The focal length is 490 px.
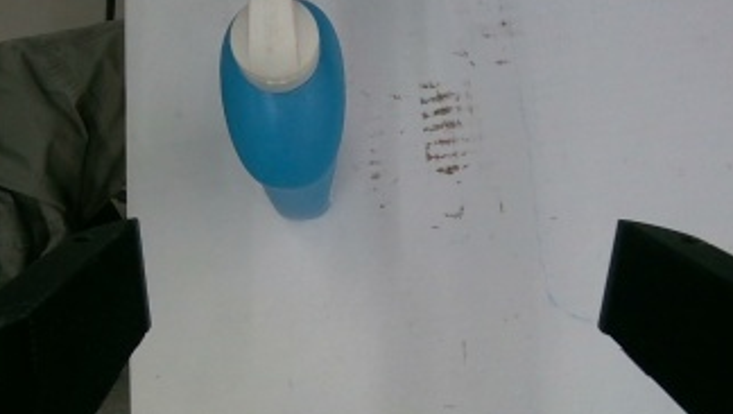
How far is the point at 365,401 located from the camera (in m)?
0.346

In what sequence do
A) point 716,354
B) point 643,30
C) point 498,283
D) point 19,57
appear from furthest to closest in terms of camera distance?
point 19,57 → point 643,30 → point 498,283 → point 716,354

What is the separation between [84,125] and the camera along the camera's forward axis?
1.559ft

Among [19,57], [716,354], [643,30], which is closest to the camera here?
[716,354]

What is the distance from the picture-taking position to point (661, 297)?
0.087 meters

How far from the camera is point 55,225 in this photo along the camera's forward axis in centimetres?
46.0

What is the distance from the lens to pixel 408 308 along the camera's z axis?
0.357 metres

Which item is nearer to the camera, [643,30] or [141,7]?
[141,7]

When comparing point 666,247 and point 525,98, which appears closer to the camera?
point 666,247

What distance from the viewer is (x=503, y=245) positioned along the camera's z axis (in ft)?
1.210

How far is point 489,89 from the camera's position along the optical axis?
384 mm

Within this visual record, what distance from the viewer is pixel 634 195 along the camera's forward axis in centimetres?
38.2

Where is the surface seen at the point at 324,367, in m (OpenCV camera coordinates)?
(-0.030, 0.114, 0.347)

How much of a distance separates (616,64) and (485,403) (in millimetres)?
275

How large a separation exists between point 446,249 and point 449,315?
4.7 centimetres

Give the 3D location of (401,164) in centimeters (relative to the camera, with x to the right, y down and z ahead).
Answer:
(2.5, -3.2, 37.1)

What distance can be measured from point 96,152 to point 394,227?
341mm

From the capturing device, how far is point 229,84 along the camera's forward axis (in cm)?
19.3

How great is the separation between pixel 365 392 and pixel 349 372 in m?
0.018

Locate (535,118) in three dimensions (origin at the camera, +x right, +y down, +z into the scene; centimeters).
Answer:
(12.7, -6.7, 38.4)

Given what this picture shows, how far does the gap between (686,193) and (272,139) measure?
334 millimetres

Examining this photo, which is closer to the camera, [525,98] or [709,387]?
[709,387]

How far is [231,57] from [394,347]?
0.240 meters
